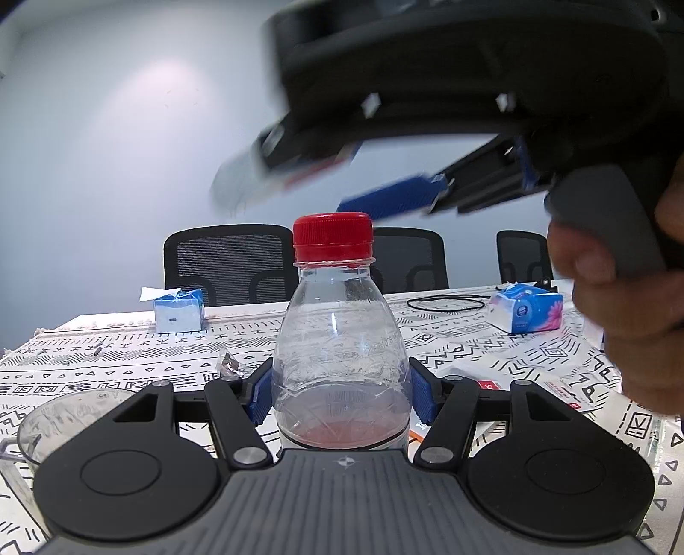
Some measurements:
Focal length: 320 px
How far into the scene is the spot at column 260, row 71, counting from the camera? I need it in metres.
1.533 metres
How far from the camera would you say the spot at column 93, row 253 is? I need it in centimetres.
131.6 centimetres
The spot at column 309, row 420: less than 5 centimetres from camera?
no
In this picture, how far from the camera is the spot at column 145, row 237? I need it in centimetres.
143.2 centimetres
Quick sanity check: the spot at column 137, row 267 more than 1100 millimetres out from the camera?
yes
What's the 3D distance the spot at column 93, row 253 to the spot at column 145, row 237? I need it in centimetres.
32.6 centimetres
